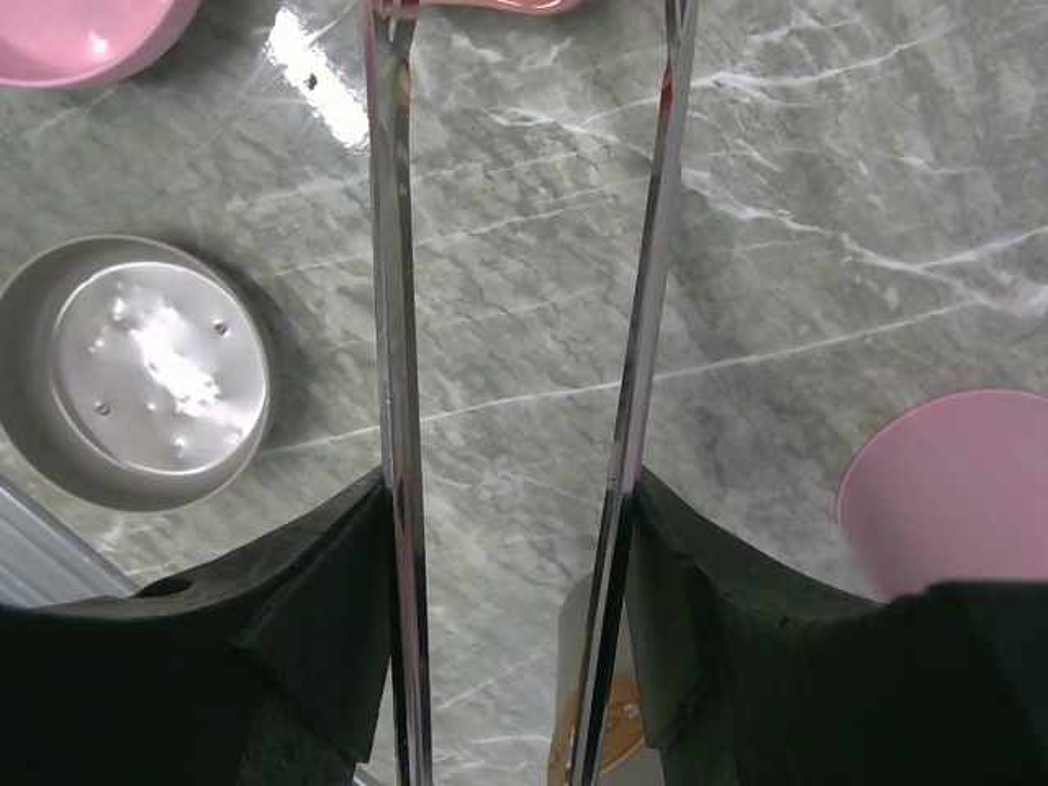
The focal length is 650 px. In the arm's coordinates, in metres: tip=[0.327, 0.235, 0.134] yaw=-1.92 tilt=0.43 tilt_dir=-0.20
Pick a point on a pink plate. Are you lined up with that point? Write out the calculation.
Pink plate: at (56, 41)
Spot straight below the gripper: (548, 305)
Offset right in the picture: about -0.160 m
Offset up in the picture: about 0.095 m
Picture right, in the arm's axes = (cos(yaw), sin(yaw)) = (cos(-1.92), sin(-1.92)) = (-0.342, -0.940)
Picture up, in the arm's axes = (-sin(yaw), cos(yaw)) = (0.940, -0.342)
Move = offset right * picture right + offset up * picture up = -0.160 * (-0.342, -0.940) + 0.095 * (0.940, -0.342) = (0.144, 0.118) m
Target = tip + move = (0.327, 0.235) + (0.144, 0.118) = (0.471, 0.353) m
Distance to move = sqrt(0.144^2 + 0.118^2) = 0.186 m
Lined up (within 0.02 m)? 0.186 >= 0.02, so no
